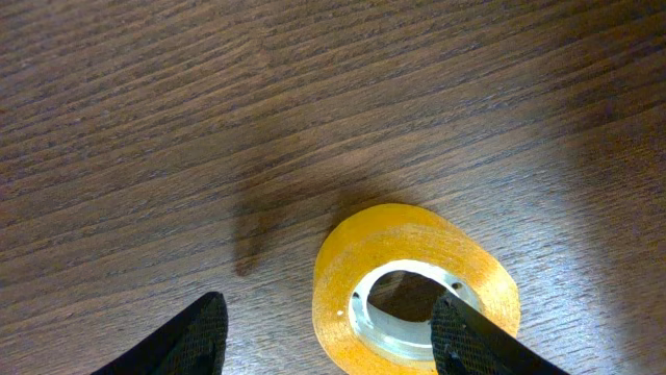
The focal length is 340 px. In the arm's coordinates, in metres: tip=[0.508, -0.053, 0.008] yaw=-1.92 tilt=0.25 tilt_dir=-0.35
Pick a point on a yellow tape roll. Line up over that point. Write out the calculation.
Yellow tape roll: pixel (393, 232)
Going straight down, the gripper lands at: (330, 308)
Error right in the image: about 0.015 m
Error up in the image: about 0.025 m
Image right, in the arm's axes = (cos(yaw), sin(yaw)) = (cos(-1.92), sin(-1.92)) = (-0.342, -0.940)
Image up, in the arm's axes = (-sin(yaw), cos(yaw)) = (0.940, -0.342)
Move = error right * image right + error up * image up = 0.015 * (-0.342, -0.940) + 0.025 * (0.940, -0.342) = (0.018, -0.023) m
Goal = tip + move = (0.508, -0.053) + (0.018, -0.023) = (0.526, -0.076) m
Length of the move = sqrt(0.018^2 + (-0.023)^2) = 0.029 m
Already lined up (within 0.02 m)? 0.029 >= 0.02, so no
